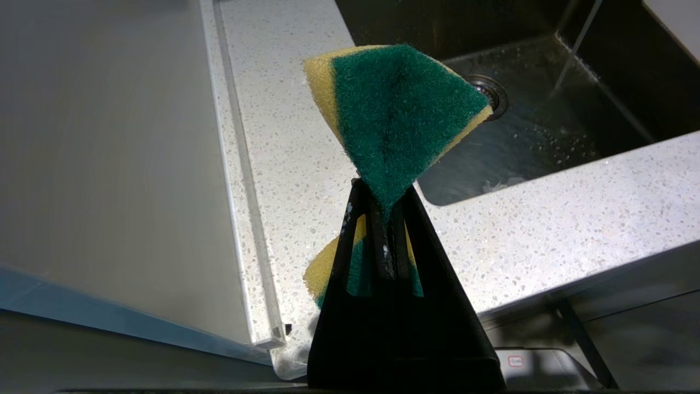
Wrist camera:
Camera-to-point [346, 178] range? Roughly 28.8 cm from the viewpoint.
